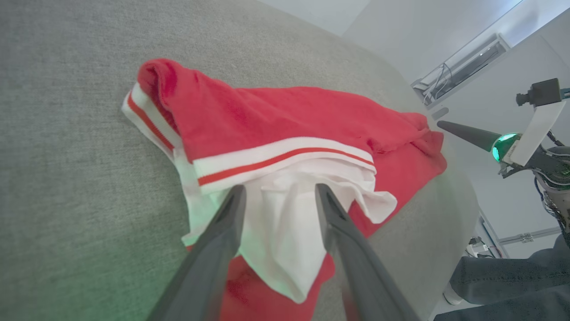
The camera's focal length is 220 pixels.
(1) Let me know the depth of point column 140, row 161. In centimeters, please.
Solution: 13 centimeters, roughly.
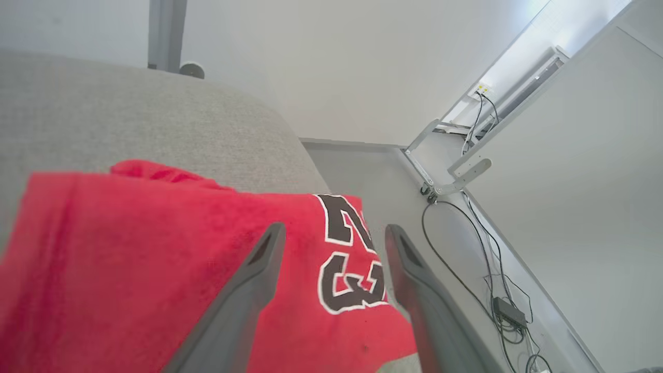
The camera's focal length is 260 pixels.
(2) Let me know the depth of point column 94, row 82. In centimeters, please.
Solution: 23 centimeters, roughly.
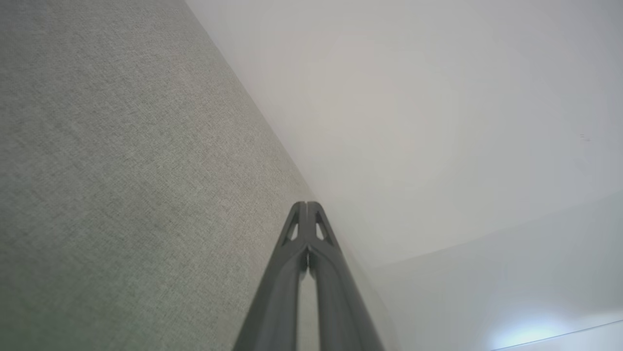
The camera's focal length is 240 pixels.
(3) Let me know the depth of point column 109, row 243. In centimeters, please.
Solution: 13 centimeters, roughly.
